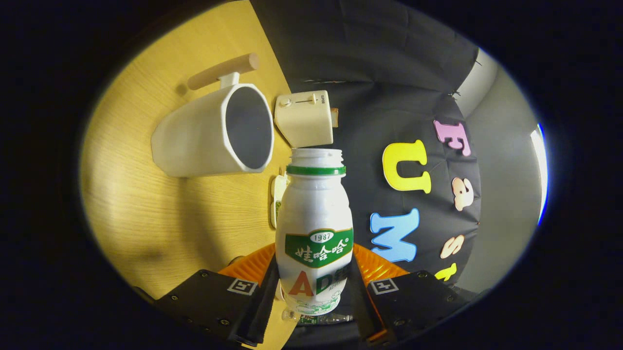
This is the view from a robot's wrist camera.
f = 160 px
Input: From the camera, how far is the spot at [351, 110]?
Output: 74.0 centimeters
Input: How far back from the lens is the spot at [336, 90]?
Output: 74.6 centimeters
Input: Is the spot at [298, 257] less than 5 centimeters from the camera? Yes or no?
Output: No
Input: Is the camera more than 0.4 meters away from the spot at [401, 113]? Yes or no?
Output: Yes
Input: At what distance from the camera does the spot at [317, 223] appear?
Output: 8.8 centimeters
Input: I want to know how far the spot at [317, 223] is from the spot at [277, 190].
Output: 30.9 centimeters
